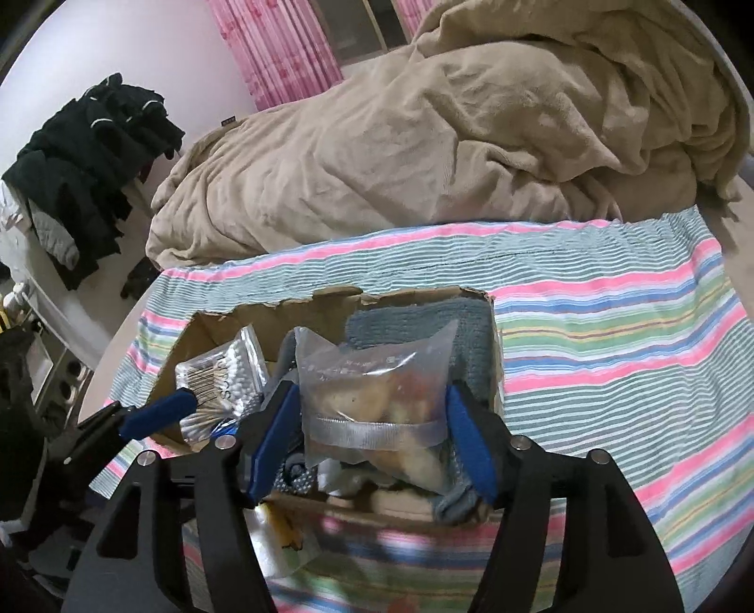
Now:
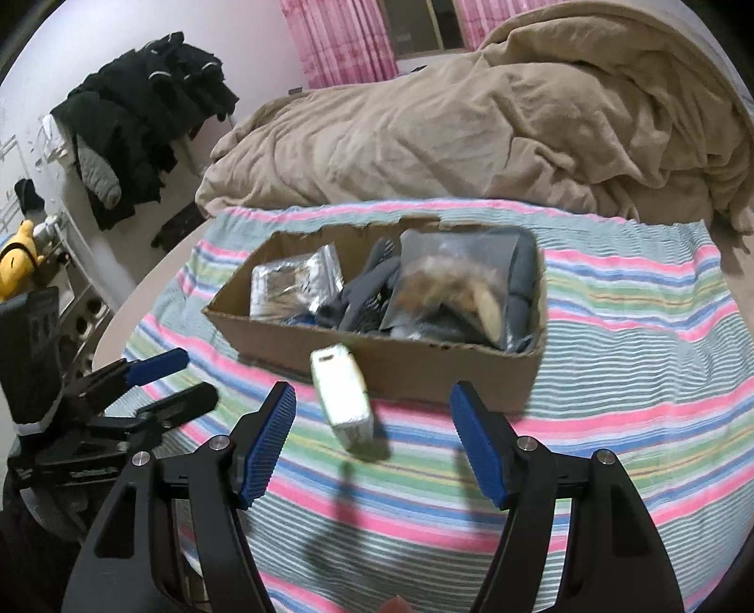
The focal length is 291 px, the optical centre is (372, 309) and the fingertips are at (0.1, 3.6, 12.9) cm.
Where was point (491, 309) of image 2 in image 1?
[422, 461]
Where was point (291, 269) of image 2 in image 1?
[210, 365]
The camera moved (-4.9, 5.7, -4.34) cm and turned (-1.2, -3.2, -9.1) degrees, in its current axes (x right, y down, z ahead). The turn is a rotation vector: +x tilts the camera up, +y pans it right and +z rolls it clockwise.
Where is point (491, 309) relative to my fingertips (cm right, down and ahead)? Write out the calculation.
In image 1: (422, 461)
Lens distortion: noticeable, but triangulation still works here
With the camera's turn undone = (422, 461) rotated by (1.2, 3.2, 9.1) degrees = (414, 462)
Parallax in y = 462 − 309 = 153 px
Pixels from centre = 462 − 309 = 153 px
Depth = (focal length × move down − pixels from centre × move ahead) ÷ parallax = (291 × 5.7 − 153 × (-4.34)) ÷ 153 = (1658.7 − (-664.02)) ÷ 153 = 2322.72 ÷ 153 = 15.2 cm
Right of the camera ≈ 6.6 cm
Down from the camera ≈ 0.0 cm
Offset = (right, down, depth) − fingertips = (6.6, 0.0, 15.2) − (0.1, 3.6, 12.9) = (6.5, -3.6, 2.3) cm
Between the fingers? no
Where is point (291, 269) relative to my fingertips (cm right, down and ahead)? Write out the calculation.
In image 1: (210, 365)
Lens distortion: too large to triangulate
Estimated depth ≈ 25.2 cm
Right of the camera ≈ -7.3 cm
Down from the camera ≈ -3.6 cm
Offset = (right, down, depth) − fingertips = (-7.3, -3.6, 25.2) − (0.1, 3.6, 12.9) = (-7.4, -7.2, 12.3) cm
Between the fingers? no
